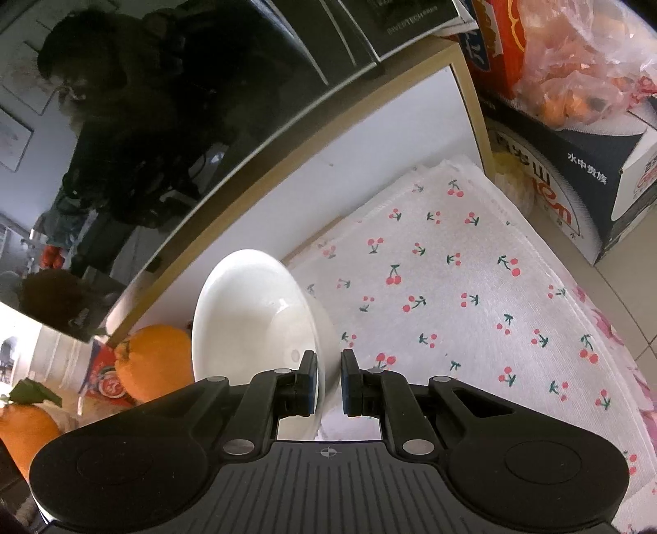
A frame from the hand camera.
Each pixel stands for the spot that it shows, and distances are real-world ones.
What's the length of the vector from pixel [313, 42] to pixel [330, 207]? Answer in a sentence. I get 164 millimetres.
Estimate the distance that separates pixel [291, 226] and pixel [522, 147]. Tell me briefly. Roughly 387 millimetres in a straight line.
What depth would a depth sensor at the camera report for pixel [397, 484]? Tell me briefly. Roughly 47 millimetres.
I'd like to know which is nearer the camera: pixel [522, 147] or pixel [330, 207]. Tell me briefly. Looks like pixel [330, 207].
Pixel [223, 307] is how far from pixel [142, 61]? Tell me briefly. Around 154 millimetres.
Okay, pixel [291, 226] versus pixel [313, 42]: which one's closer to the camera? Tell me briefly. Closer: pixel [313, 42]
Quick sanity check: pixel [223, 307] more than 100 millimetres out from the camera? yes
